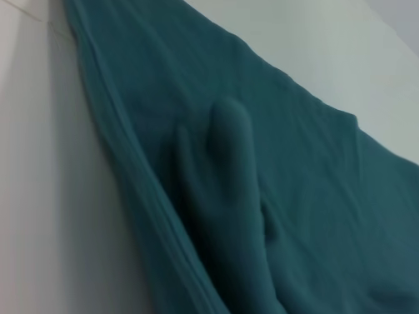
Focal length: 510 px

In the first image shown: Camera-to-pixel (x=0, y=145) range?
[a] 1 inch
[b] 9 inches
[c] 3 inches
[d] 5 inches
b
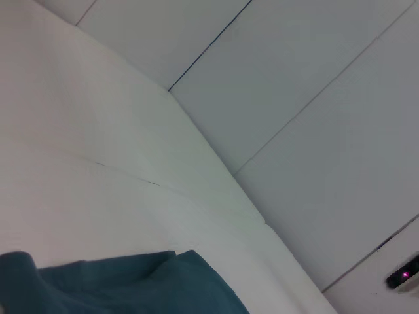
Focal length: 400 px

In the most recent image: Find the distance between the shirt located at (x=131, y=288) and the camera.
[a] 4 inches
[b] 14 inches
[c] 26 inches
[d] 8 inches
b
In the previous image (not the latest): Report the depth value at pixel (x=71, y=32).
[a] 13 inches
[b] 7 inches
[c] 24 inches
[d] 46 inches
a
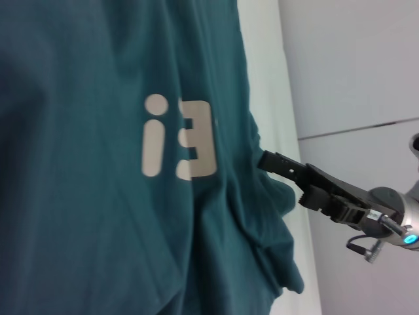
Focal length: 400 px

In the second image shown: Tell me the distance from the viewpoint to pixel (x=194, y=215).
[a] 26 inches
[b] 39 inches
a
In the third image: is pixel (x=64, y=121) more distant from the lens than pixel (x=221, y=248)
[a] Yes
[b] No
b
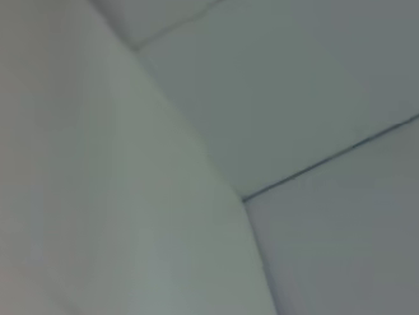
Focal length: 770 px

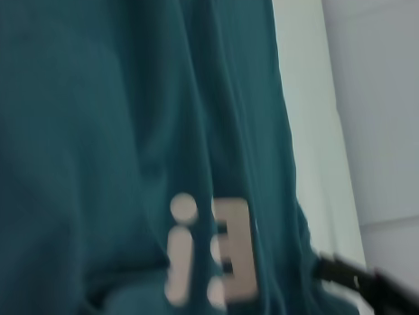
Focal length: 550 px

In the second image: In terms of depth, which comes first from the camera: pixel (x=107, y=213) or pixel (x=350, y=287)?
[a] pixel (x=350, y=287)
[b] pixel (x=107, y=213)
b
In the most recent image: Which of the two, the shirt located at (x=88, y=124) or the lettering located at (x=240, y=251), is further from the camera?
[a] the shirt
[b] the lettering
b
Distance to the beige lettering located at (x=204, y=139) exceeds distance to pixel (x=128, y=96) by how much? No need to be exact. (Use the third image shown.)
2 inches
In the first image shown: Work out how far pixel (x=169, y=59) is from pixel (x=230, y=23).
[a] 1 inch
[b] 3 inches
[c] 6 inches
c
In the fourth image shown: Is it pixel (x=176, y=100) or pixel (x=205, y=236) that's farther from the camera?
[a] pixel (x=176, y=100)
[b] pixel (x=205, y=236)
a
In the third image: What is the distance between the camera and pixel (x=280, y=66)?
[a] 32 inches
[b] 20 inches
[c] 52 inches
a
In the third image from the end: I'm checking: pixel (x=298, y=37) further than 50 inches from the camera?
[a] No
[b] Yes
a
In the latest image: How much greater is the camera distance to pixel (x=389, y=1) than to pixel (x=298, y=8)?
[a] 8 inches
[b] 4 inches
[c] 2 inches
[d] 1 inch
a
